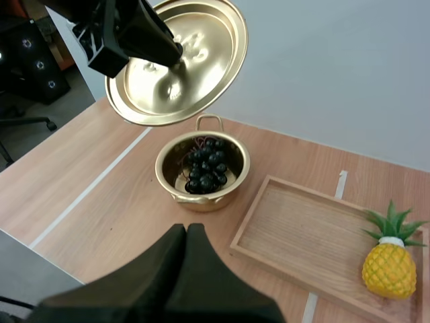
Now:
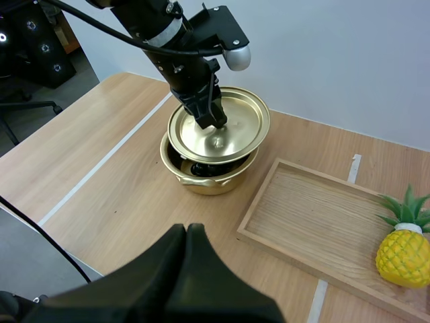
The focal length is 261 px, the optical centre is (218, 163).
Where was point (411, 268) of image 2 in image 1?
[394, 280]
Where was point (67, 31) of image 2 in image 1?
[62, 48]
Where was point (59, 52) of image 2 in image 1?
[54, 68]
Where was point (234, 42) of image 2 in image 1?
moved
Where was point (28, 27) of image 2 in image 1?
[24, 45]
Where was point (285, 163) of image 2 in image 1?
[275, 180]
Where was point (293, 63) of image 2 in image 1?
[282, 85]
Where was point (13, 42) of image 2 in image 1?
[7, 60]
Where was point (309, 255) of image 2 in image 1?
[299, 269]
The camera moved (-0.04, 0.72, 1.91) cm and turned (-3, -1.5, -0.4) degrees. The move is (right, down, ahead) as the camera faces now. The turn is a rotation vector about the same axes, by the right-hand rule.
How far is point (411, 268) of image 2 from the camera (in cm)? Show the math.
Match in image 1: (394, 280)
Lens distortion: small
Corrected for the turn = (394, 280) rotated by (3, 1.5, 0.4) degrees = (399, 267)
Shift in x = 399 − 411 = -12 px
Pixels from centre = 399 − 218 = 181 px
Depth = (focal length × move right − pixels from centre × move ahead) ÷ shift = (261 × (-0.04) − 181 × 1.91) ÷ (-12) = (-10.44 − 345.71) ÷ (-12) = -356.15 ÷ (-12) = 29.7 cm
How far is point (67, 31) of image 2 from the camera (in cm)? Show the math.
Match in image 1: (62, 48)
Lens distortion: small
Corrected for the turn = (62, 48) rotated by (3, 1.5, 0.4) degrees = (68, 32)
Shift in x = 68 − 67 = 1 px, too small to triangulate
Depth by eye ≈ 219.1 cm
